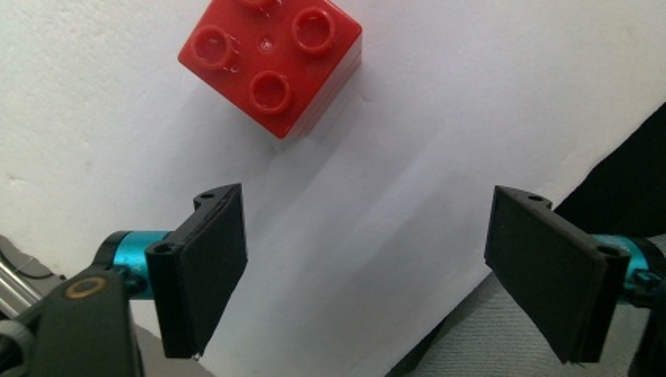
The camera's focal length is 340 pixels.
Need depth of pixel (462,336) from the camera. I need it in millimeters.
131 millimeters
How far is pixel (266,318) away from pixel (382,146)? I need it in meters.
0.073 meters
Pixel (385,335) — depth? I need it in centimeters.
11.8 centimeters
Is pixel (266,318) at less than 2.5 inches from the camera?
no
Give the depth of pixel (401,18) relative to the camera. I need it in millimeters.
105 millimeters
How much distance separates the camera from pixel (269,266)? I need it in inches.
4.7 inches
